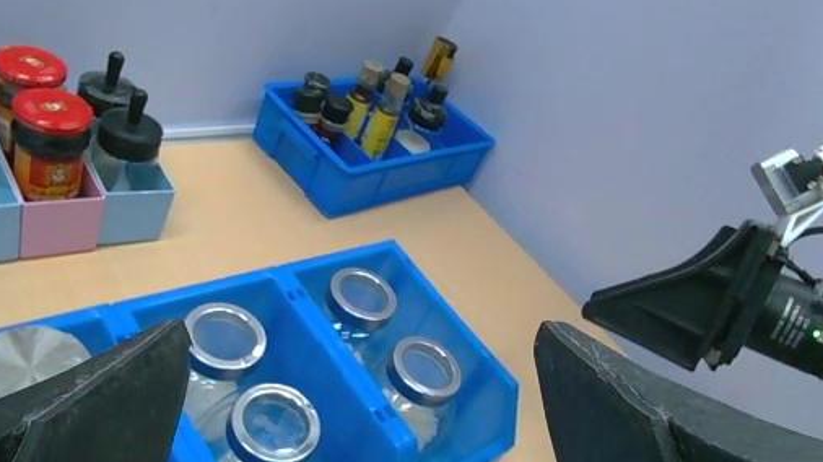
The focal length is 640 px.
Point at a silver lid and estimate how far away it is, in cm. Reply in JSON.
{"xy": [228, 335], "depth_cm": 51.1}
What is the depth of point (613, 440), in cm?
10.3
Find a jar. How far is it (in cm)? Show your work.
Location: (51, 116)
Opposite edges: (52, 90), (52, 199)
Apparent span = 199 − 90 = 109 px
Real span ≈ 10.1 cm
Depth = focal length × real span ÷ apparent span = 640 × 10.1 ÷ 109 = 59.3 cm
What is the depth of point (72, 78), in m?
0.717
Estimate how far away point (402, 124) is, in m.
0.977
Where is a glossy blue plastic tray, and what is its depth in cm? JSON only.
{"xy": [344, 181], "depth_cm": 81.2}
